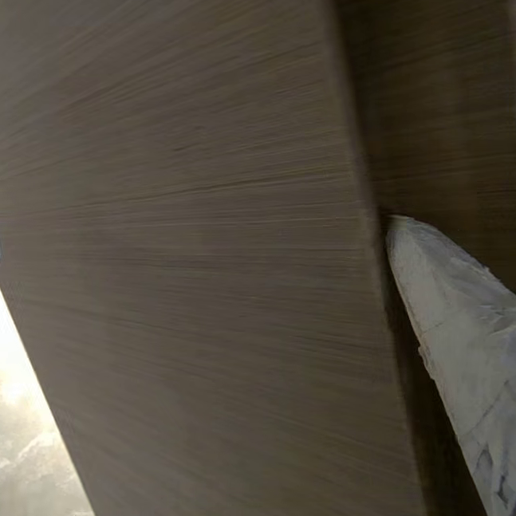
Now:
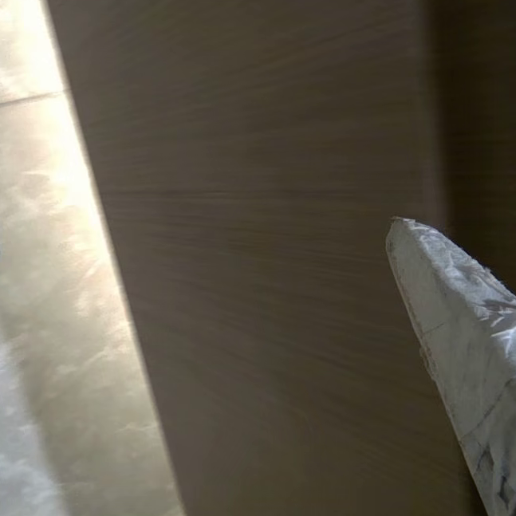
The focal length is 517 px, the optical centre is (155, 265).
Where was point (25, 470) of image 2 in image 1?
out of view
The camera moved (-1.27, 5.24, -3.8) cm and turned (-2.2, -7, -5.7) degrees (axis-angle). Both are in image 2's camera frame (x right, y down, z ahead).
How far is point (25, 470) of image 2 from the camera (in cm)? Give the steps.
Same point in image 1: out of view, so can't triangulate
Depth by eye ≈ 58.1 cm
